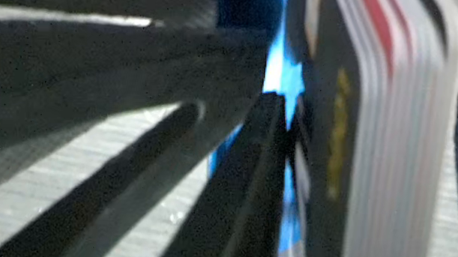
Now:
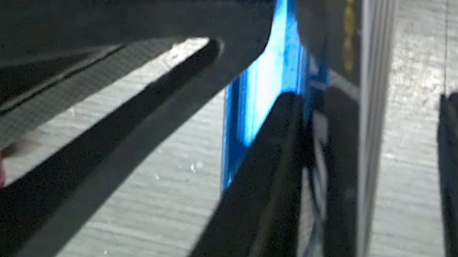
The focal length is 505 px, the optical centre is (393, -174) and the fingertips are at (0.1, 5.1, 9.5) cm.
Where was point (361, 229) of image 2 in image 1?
out of view
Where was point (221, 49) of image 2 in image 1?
[201, 111]
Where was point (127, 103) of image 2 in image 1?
[79, 186]
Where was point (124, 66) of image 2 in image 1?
[76, 138]
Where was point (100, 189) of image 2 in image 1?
out of view
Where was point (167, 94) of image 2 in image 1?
[131, 177]
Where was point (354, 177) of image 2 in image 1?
out of view
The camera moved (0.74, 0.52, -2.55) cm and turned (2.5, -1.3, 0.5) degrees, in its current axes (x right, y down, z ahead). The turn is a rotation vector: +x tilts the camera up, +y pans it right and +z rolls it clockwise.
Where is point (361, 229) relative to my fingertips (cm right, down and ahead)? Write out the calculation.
Match in image 1: out of view, so can't triangulate
Estimated depth ~ 7.7 cm
Right of the camera ~ -0.5 cm
Down from the camera ~ 5.7 cm
From the fingertips = (right, down, depth) - fingertips = (-0.5, 5.7, 7.7) - (0.1, 5.1, 9.5) = (-0.6, 0.6, -1.8) cm
Is that point where the fingertips would close? yes
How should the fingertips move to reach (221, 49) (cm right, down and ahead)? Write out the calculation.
Match in image 1: (201, 111)
Lens distortion: small
Without the rotation = (201, 111) rotated by (-2.5, 1.3, -0.5) degrees = (212, 140)
Parallax in y = 140 - 49 = 91 px
Pixels from centre = 140 - (-174) = 314 px
Depth = (focal length * move down - pixels from centre * move ahead) / parallax = (505 * 0.52 - 314 * (-2.55)) / 91 = (262.6 - (-800.7)) / 91 = 1063.3 / 91 = 11.7 cm
Right of the camera ~ -3.9 cm
Down from the camera ~ 4.8 cm
From the fingertips = (right, down, depth) - fingertips = (-3.9, 4.8, 11.7) - (0.1, 5.1, 9.5) = (-4.0, -0.3, 2.2) cm
Is that point where the fingertips would close? no
